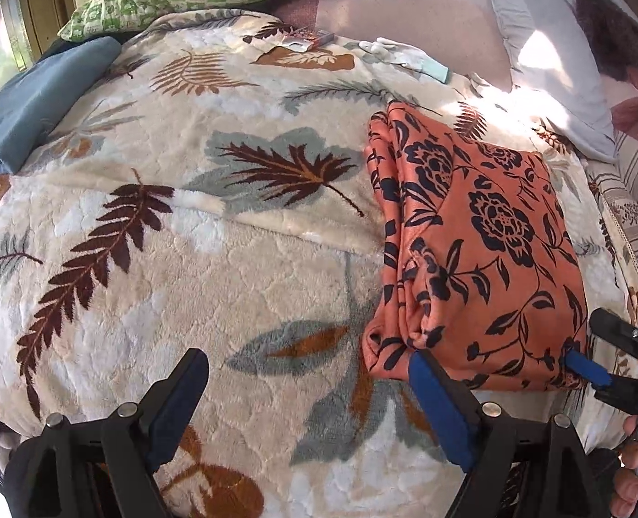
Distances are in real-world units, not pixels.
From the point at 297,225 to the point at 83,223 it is 177 millimetres.
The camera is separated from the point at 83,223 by 167 millimetres.
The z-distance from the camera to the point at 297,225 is 197 millimetres.
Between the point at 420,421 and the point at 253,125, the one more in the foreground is the point at 420,421.
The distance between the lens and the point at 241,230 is 195 millimetres.
